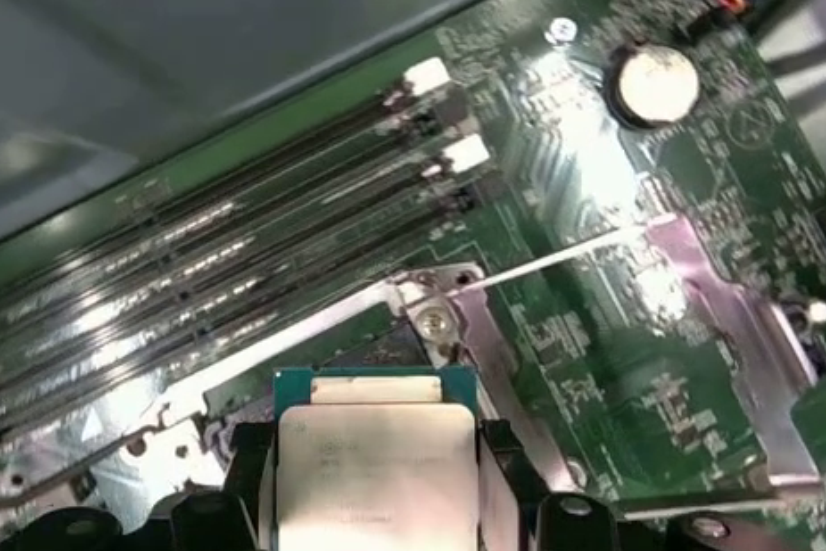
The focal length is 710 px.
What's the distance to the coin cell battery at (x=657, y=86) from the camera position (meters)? 0.178 m
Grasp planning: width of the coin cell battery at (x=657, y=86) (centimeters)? 2.4 cm
